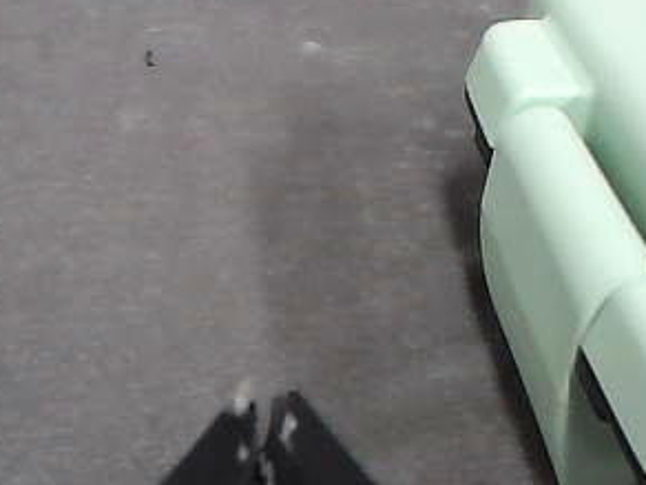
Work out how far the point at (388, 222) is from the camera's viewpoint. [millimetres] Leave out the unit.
352

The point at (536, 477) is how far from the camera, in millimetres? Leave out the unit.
263

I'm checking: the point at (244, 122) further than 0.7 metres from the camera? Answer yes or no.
no

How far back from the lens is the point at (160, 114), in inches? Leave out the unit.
16.0

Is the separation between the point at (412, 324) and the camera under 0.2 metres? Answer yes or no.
no

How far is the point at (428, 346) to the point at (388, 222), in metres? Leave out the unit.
0.063

